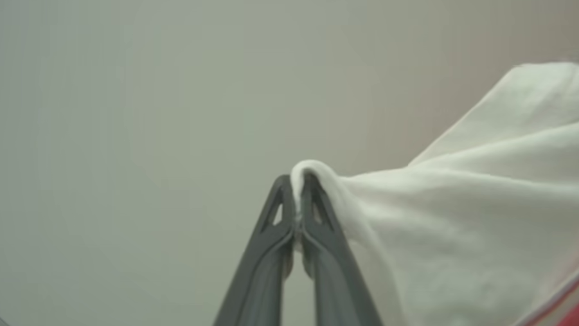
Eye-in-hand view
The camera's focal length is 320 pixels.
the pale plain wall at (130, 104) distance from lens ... 262 mm
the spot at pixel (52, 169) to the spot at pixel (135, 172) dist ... 80 mm
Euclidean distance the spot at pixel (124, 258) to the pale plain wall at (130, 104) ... 146 mm
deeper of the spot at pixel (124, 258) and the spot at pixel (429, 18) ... the spot at pixel (124, 258)
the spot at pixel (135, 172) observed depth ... 274 mm
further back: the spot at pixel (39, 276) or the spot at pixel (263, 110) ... the spot at pixel (39, 276)
